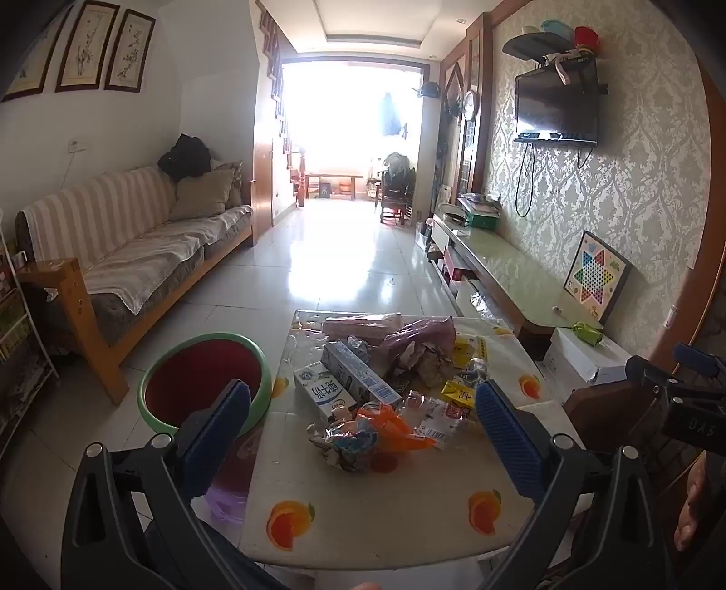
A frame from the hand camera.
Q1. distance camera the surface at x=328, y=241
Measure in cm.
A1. 256

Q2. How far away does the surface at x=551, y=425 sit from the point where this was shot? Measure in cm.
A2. 38

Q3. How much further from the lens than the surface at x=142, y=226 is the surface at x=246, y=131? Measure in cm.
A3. 52

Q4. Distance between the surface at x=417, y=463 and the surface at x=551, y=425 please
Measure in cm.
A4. 26

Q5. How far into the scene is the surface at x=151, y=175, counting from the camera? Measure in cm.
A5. 139

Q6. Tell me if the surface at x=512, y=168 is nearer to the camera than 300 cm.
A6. yes

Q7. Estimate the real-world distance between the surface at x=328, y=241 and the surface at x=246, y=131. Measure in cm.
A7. 130

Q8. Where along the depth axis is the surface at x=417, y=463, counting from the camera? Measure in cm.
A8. 33

